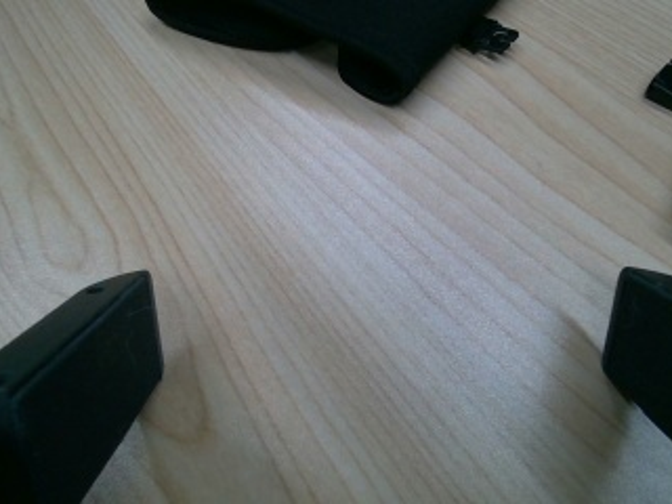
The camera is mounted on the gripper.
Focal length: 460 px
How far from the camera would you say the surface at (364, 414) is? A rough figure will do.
4 in
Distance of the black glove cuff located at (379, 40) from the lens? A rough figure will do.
5 in
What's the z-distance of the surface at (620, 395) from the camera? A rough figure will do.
4 in
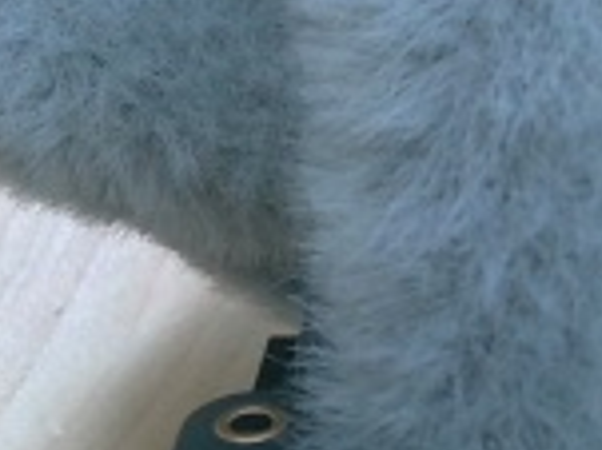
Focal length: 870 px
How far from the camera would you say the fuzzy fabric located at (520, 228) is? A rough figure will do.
3 in
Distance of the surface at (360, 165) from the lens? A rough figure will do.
3 in
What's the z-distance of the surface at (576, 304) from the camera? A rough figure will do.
3 in
